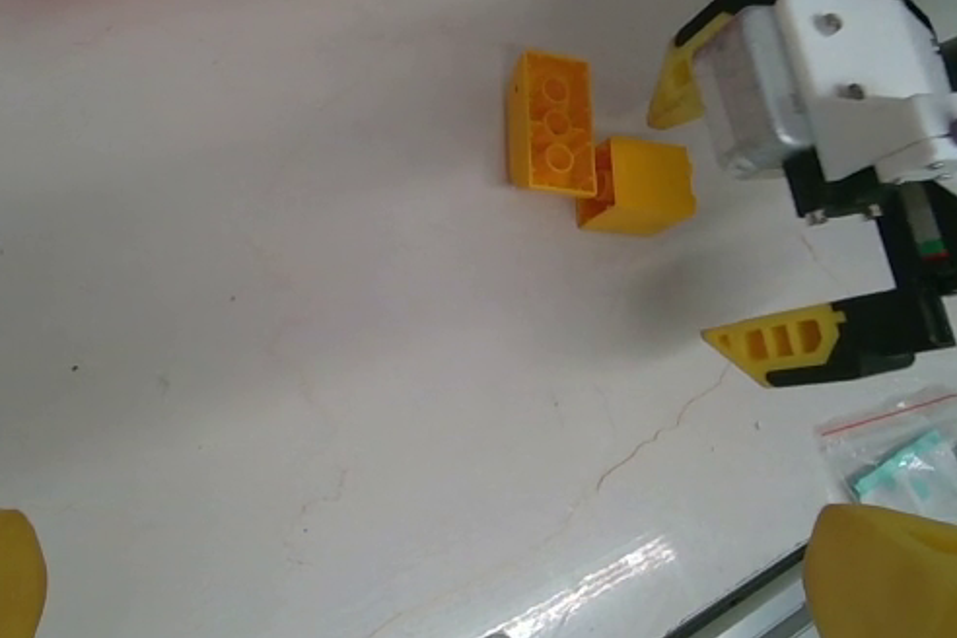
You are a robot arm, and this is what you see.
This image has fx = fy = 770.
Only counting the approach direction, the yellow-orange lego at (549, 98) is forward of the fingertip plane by 26.3 centimeters.
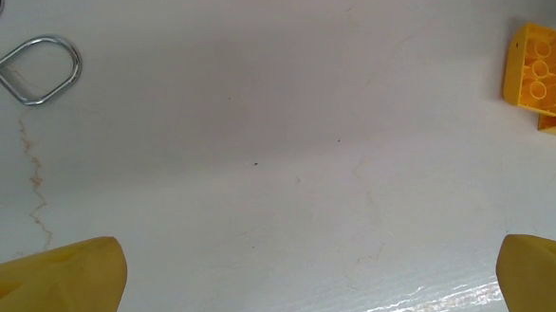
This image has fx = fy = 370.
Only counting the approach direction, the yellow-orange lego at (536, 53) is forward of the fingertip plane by 19.2 centimeters.
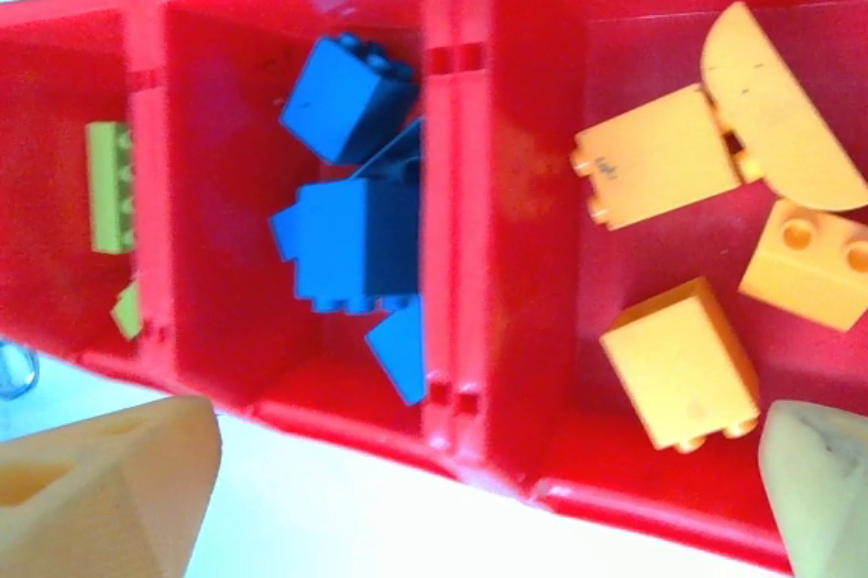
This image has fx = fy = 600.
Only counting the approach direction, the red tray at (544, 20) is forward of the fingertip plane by 10.9 centimeters.
